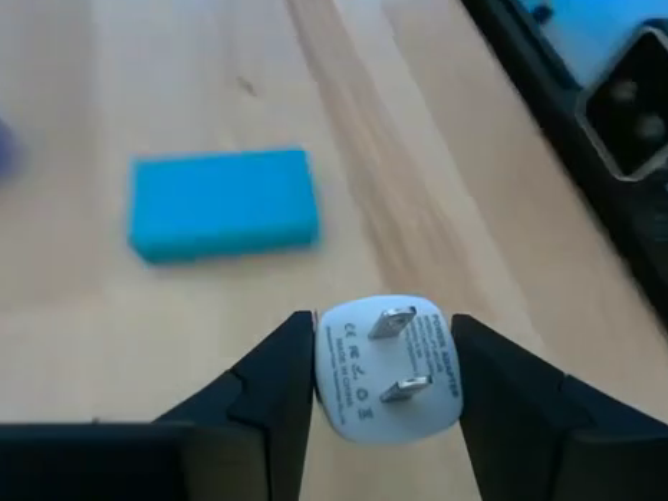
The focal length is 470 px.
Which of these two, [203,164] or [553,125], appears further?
[553,125]

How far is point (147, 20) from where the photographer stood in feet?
0.74

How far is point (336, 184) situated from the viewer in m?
0.19

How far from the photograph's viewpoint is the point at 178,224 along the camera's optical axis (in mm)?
154

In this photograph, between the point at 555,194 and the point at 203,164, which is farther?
the point at 555,194

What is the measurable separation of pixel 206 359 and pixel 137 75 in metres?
0.14

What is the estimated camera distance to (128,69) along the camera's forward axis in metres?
0.21

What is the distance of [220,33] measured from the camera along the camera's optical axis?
0.741ft

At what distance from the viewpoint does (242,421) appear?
5.9cm

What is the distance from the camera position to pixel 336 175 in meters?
0.19

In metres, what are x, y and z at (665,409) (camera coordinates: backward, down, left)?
(-0.152, 0.053, -0.110)

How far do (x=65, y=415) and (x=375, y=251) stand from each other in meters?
0.11

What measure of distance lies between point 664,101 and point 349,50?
0.14 meters

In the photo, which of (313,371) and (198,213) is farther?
(198,213)

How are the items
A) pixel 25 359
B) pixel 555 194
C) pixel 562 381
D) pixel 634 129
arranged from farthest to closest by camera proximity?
pixel 555 194
pixel 634 129
pixel 25 359
pixel 562 381

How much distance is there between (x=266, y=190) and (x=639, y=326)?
143 millimetres

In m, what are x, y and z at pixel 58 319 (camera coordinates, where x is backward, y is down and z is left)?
(-0.151, 0.023, 0.090)

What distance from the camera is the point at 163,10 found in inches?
9.09

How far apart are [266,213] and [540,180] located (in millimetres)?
118

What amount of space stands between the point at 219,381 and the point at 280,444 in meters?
0.01

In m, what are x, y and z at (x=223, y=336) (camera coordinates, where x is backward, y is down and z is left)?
(-0.152, 0.028, 0.036)

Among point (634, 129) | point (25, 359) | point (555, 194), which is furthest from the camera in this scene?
point (555, 194)

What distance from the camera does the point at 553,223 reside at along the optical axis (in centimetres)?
18.5
